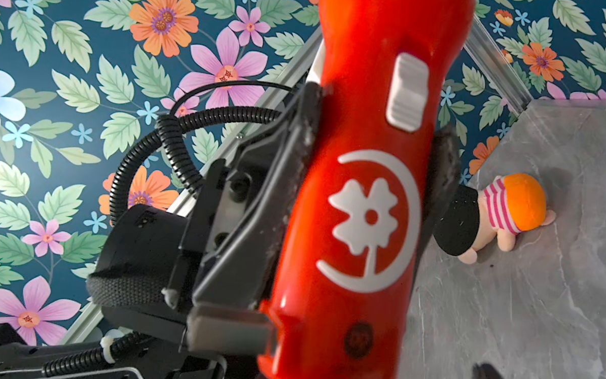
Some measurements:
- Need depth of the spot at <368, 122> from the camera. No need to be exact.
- Around 3in.
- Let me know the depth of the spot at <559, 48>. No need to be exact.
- 18in or so.
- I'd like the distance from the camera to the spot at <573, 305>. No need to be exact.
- It's about 13in away.
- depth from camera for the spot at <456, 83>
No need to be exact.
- About 25in.
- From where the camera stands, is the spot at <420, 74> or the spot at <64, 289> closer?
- The spot at <420, 74> is closer to the camera.
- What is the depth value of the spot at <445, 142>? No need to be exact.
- Its depth is about 4in.
